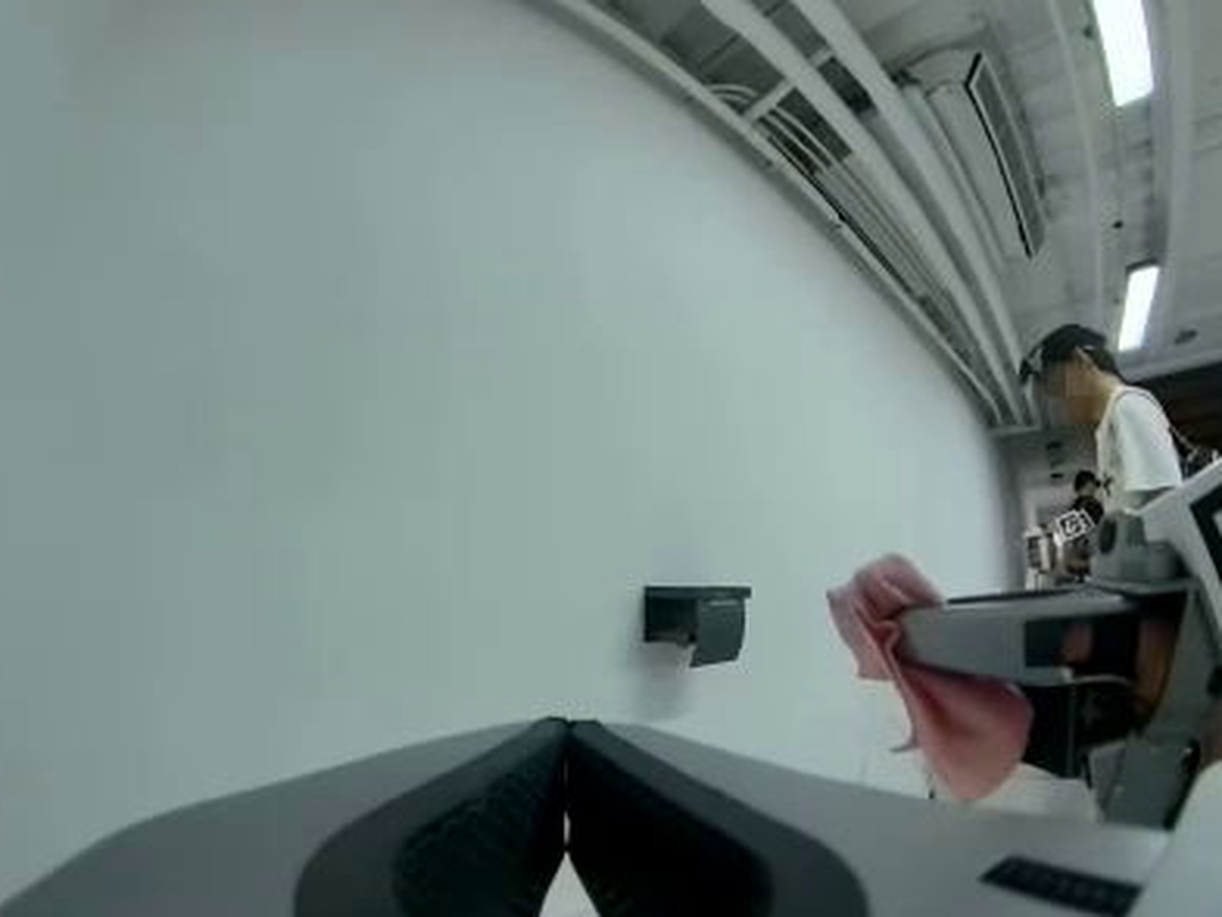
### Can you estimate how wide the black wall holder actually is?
177 millimetres

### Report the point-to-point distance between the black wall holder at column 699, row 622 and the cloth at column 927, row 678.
587 millimetres

